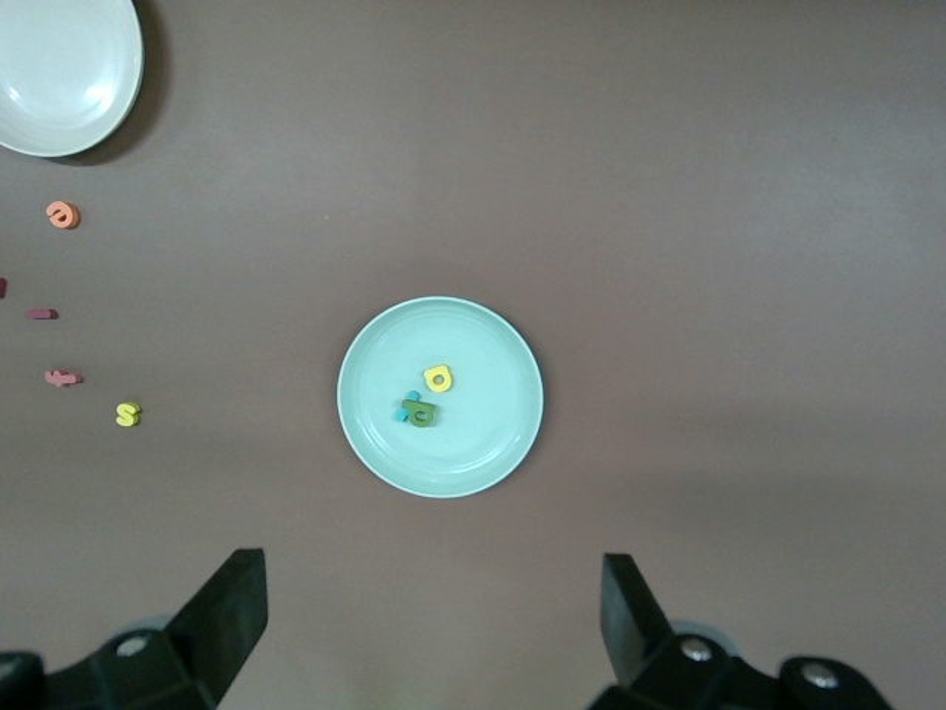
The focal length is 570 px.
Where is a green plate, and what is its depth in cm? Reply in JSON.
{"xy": [371, 444], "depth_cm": 57.6}
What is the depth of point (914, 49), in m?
0.496
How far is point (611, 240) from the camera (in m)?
0.539
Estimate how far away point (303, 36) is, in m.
0.527
